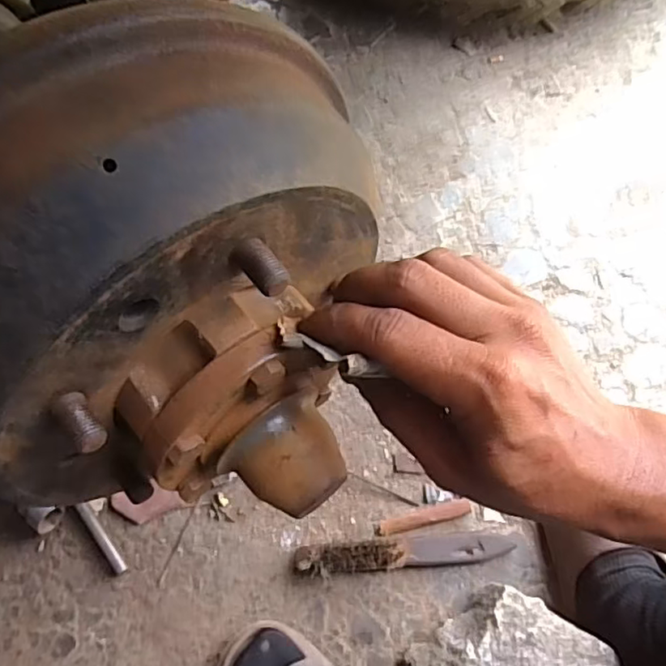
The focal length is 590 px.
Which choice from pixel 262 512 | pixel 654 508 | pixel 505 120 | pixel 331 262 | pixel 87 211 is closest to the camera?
pixel 87 211

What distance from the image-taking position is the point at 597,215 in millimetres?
785

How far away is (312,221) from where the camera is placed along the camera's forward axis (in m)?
0.266

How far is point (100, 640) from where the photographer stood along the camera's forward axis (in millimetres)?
621

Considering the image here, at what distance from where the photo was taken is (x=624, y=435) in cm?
24.3

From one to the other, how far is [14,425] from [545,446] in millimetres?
205

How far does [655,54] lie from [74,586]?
1.046m

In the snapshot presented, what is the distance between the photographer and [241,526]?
65.9cm

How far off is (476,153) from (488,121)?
57 mm

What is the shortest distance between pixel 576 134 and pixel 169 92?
768mm

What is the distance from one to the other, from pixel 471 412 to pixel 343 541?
0.445m

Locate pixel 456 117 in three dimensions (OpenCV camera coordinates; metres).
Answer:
(0.178, -0.310, 0.849)

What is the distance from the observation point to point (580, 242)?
770mm

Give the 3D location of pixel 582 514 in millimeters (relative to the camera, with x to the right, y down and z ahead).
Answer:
(102, 74, 239)

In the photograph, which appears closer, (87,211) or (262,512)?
(87,211)

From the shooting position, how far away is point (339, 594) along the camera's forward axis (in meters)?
0.637

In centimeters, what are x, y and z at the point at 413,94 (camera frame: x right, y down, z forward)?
(11.8, -35.0, 86.3)

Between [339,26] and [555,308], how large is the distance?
521 millimetres

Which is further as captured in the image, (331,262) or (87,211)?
(331,262)

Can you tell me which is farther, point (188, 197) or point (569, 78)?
point (569, 78)

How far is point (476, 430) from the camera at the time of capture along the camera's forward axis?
22.5cm

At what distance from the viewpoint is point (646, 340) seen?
72.7 cm

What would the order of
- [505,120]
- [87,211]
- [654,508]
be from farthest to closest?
[505,120] > [654,508] > [87,211]
